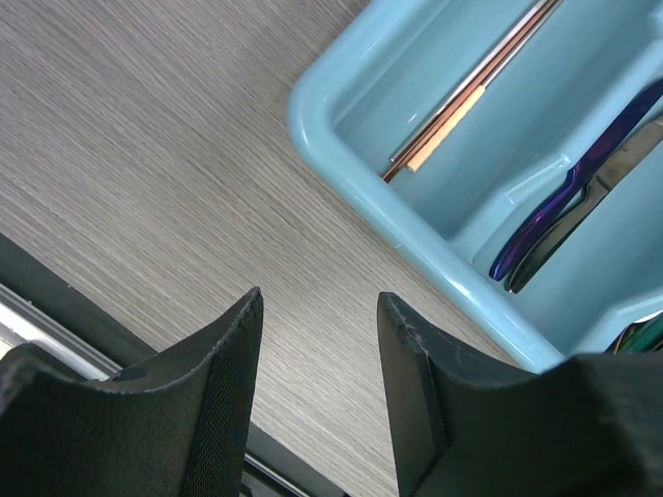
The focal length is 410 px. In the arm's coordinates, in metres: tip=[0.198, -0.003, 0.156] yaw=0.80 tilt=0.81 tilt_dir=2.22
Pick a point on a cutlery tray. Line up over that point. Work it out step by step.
Cutlery tray: at (450, 214)
Where the gripper would land: (292, 261)
Offset right in the image ≈ 0.114 m
Offset up in the image ≈ 0.034 m
Image right, in the arm's axes = (cos(yaw), sin(yaw)) = (cos(0.80), sin(0.80)) = (0.697, 0.717)
Image up, in the arm's axes = (-sin(yaw), cos(yaw)) = (-0.717, 0.697)
Move = offset right · image right + offset up · image up = 0.114 · (0.697, 0.717) + 0.034 · (-0.717, 0.697) = (0.055, 0.105) m
New position = tip + move = (0.198, -0.003) + (0.055, 0.105) = (0.253, 0.102) m
Length of the move = √(0.055² + 0.105²) = 0.119 m
Lined up to begin with (within 0.02 m)? 0.119 ≥ 0.02, so no
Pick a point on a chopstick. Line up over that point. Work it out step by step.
Chopstick: at (427, 139)
Where the gripper would land: (292, 261)
Offset right in the image ≈ 0.095 m
Offset up in the image ≈ 0.087 m
Image right, in the arm's axes = (cos(yaw), sin(yaw)) = (cos(0.80), sin(0.80)) = (0.697, 0.717)
Image up, in the arm's axes = (-sin(yaw), cos(yaw)) = (-0.717, 0.697)
Move = offset right · image right + offset up · image up = 0.095 · (0.697, 0.717) + 0.087 · (-0.717, 0.697) = (0.004, 0.129) m
New position = tip + move = (0.198, -0.003) + (0.004, 0.129) = (0.202, 0.126) m
Length of the move = √(0.004² + 0.129²) = 0.129 m
Lined up to begin with (within 0.02 m)? 0.129 ≥ 0.02, so no
